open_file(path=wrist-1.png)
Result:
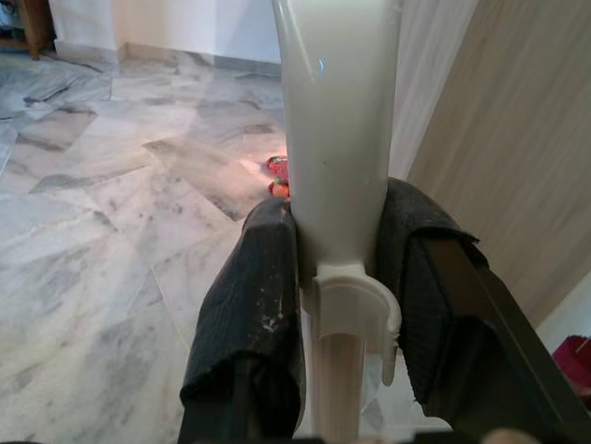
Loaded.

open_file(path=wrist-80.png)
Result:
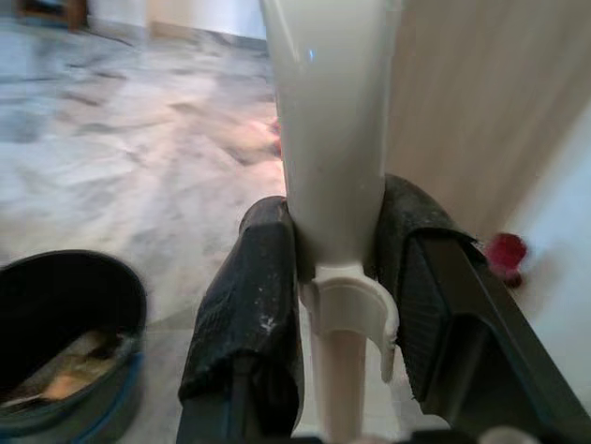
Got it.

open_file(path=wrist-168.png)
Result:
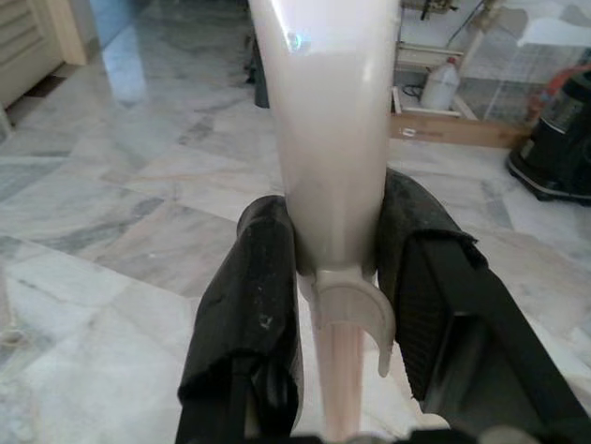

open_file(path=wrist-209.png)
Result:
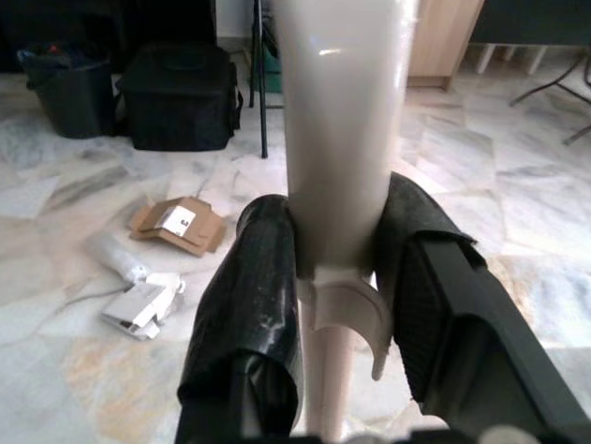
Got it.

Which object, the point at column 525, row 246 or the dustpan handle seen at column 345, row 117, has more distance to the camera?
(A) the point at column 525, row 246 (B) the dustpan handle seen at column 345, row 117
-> A
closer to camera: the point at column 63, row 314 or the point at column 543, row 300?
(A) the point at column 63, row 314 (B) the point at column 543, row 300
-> A
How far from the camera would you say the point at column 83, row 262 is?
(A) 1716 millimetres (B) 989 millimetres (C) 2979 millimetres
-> B
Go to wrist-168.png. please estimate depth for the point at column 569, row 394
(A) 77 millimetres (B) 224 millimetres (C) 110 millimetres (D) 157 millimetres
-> A
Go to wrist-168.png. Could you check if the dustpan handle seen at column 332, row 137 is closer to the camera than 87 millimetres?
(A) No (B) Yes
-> B
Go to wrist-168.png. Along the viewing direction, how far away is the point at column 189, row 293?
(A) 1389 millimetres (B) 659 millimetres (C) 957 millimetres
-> C
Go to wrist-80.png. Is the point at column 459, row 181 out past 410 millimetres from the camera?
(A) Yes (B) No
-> A
